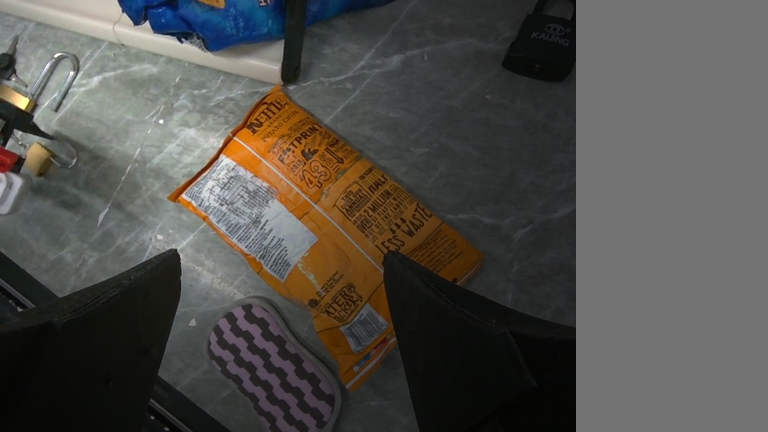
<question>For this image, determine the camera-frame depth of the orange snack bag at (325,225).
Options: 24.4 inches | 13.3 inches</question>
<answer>13.3 inches</answer>
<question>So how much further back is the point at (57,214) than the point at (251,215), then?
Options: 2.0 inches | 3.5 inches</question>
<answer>3.5 inches</answer>
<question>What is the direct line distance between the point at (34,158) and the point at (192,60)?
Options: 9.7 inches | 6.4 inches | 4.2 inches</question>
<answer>9.7 inches</answer>
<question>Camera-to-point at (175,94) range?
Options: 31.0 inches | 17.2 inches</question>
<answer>17.2 inches</answer>
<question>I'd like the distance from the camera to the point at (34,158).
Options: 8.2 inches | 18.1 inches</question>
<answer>18.1 inches</answer>
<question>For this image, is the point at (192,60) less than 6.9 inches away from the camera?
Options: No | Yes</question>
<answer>No</answer>
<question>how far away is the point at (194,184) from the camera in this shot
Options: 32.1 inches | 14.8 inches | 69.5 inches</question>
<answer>14.8 inches</answer>
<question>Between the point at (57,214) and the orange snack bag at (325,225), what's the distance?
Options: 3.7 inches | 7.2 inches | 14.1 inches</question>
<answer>14.1 inches</answer>
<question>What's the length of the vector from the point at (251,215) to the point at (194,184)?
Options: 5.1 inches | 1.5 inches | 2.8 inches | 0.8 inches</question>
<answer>2.8 inches</answer>
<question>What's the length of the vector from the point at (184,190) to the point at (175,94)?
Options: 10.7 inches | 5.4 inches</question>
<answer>5.4 inches</answer>
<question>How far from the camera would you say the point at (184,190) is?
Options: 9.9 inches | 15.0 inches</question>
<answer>15.0 inches</answer>
